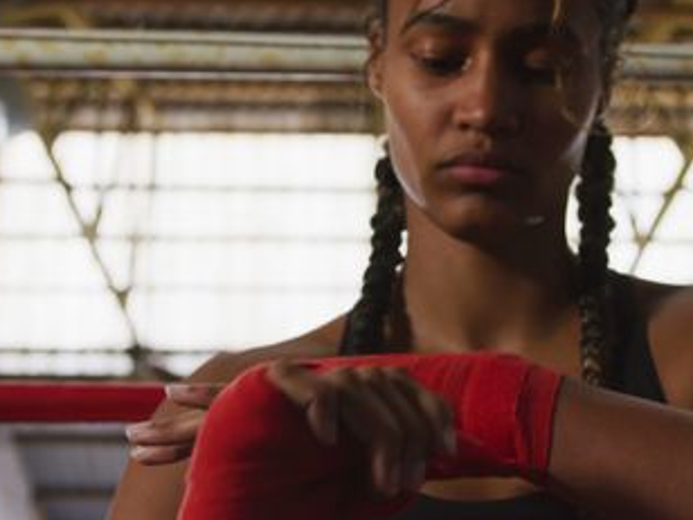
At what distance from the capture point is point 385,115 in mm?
1261

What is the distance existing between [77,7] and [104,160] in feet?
11.6

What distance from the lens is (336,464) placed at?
0.81 meters

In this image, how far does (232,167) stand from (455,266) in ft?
33.8

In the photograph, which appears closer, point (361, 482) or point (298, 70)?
point (361, 482)

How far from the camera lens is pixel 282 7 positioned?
831 centimetres

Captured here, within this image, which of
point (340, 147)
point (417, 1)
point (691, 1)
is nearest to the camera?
point (417, 1)

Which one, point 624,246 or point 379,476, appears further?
point 624,246

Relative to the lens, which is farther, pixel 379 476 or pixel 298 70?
pixel 298 70

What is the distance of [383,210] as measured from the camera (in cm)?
138

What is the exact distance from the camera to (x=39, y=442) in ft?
42.1

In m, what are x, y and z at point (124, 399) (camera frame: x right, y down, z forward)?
(-0.20, 0.13, 1.32)

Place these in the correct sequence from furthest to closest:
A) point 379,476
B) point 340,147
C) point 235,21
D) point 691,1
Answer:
1. point 340,147
2. point 235,21
3. point 691,1
4. point 379,476

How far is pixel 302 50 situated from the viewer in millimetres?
1380

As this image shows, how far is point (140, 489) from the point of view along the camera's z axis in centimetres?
121

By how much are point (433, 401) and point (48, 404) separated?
652 mm

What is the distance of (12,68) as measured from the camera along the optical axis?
4.66ft

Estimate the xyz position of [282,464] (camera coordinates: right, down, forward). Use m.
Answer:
(-0.03, 0.11, 0.79)

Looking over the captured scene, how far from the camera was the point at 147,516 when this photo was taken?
3.95 feet

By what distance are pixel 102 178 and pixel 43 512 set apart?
3.83 metres

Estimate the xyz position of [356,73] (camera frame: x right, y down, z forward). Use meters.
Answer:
(0.01, -0.18, 1.38)

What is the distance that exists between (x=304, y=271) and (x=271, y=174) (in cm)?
82

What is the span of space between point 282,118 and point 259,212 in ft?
2.54
